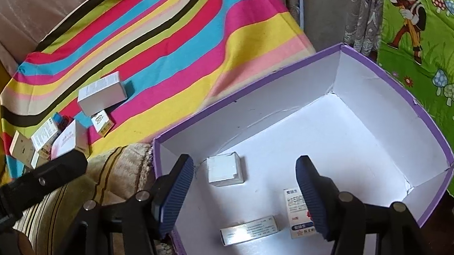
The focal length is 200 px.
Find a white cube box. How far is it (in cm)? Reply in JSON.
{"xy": [224, 171], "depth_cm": 26.0}
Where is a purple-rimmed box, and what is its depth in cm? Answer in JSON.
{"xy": [386, 86], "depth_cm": 21.5}
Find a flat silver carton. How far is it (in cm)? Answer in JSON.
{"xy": [250, 229], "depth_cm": 21.0}
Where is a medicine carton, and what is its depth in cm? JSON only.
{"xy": [298, 214], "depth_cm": 20.4}
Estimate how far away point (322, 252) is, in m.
0.193
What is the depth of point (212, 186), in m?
0.278
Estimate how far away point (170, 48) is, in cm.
33.6
